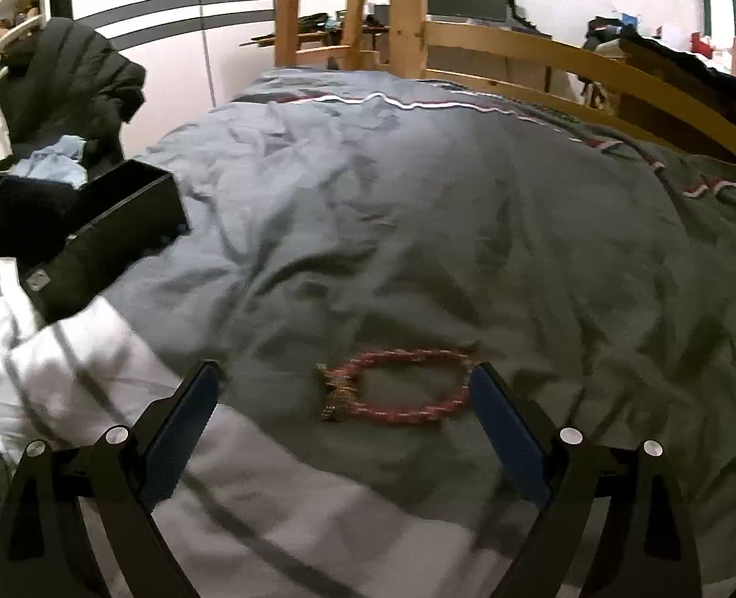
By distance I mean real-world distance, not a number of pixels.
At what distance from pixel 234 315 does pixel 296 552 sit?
5.67 inches

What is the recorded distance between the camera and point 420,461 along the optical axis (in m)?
0.14

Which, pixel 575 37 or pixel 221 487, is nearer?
pixel 221 487

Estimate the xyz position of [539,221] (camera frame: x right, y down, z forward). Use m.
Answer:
(0.155, -0.066, 0.263)

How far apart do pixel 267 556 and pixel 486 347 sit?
16.6 centimetres

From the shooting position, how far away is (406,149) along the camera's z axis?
35.6 centimetres

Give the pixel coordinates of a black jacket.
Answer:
(72,87)

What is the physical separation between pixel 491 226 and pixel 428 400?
0.17 meters

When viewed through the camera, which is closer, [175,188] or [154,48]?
[175,188]

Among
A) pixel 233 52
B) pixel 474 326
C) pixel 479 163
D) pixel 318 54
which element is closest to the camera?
pixel 474 326

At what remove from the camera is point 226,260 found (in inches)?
8.85

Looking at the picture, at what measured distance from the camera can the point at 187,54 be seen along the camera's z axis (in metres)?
1.49

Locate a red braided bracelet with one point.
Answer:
[399,388]

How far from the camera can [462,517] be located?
12.0 centimetres

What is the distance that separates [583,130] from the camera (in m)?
0.40

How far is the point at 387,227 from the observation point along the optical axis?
0.24m

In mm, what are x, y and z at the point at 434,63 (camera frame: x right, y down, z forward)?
(444, -1457, 1669)

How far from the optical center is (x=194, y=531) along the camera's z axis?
114 mm

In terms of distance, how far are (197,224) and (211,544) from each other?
273 mm
